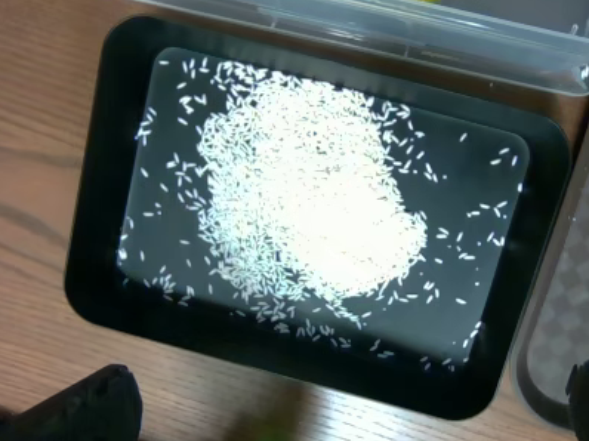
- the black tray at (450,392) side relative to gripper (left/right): right
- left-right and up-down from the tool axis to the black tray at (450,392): right 0.066 metres; down 0.168 metres
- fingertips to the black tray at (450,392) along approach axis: 0.160 metres
